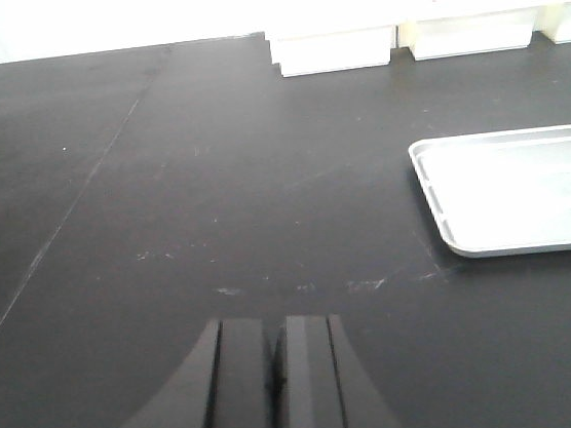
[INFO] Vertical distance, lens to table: 220 mm.
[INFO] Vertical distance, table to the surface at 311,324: 139 mm.
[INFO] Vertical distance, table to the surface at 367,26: 55 mm.
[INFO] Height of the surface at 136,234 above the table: 0 mm.
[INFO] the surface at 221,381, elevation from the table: 145 mm.
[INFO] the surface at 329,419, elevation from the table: 147 mm.
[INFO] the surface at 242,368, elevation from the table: 143 mm.
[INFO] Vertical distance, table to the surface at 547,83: 0 mm.
